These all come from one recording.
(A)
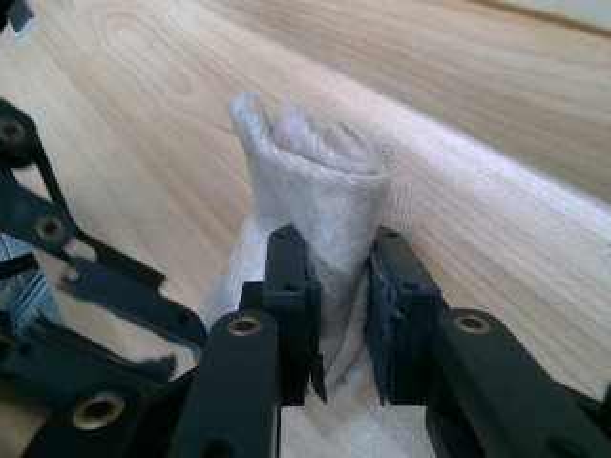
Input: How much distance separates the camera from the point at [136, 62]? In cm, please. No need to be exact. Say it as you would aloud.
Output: Twenty-four centimetres.
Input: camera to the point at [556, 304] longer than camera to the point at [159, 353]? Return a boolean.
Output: False
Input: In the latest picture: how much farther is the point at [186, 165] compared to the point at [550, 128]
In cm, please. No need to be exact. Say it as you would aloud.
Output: Seven centimetres.
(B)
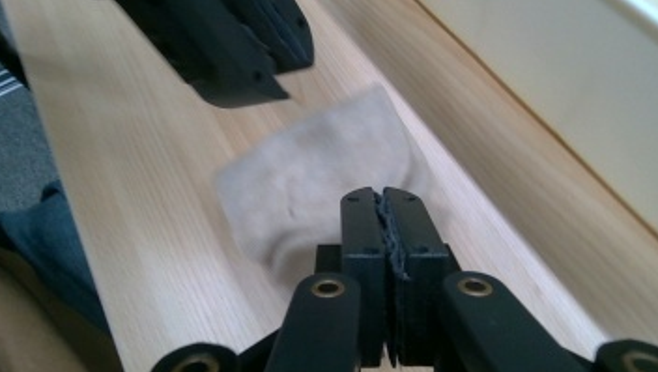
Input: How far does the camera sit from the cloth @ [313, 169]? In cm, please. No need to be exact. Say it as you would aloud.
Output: Nineteen centimetres.
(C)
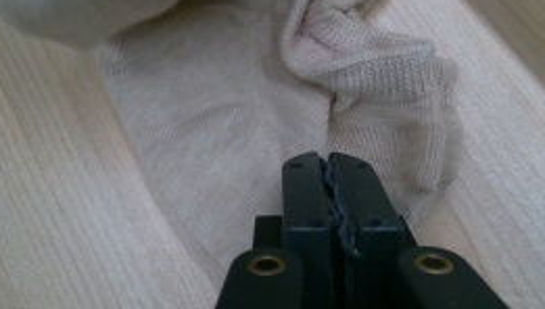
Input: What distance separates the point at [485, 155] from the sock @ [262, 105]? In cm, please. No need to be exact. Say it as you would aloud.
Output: Six centimetres.
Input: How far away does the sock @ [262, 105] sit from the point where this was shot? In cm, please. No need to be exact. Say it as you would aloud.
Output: Eleven centimetres.
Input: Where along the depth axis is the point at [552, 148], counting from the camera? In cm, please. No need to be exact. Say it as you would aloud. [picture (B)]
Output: Eighteen centimetres.
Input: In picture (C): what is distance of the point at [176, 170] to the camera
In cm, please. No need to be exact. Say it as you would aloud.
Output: Twelve centimetres.
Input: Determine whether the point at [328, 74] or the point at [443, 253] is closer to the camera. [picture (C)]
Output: The point at [443, 253].
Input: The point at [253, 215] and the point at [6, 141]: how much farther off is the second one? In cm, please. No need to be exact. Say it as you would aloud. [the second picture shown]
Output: Ninety-two centimetres.
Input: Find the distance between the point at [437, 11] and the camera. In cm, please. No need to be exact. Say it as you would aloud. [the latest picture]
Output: Thirteen centimetres.
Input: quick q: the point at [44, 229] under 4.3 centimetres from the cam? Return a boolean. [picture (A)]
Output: False
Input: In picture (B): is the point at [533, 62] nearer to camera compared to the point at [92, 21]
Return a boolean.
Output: True
